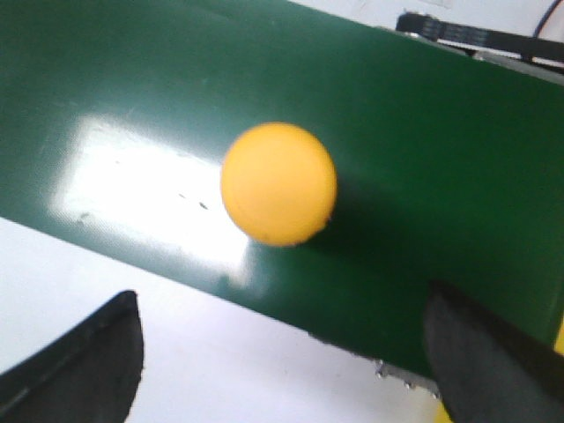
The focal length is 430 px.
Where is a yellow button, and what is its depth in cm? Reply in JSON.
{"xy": [278, 182], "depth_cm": 12.1}
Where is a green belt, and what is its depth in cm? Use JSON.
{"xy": [107, 79], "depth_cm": 21.8}
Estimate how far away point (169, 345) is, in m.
0.284
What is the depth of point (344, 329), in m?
0.208
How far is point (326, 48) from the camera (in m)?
0.213
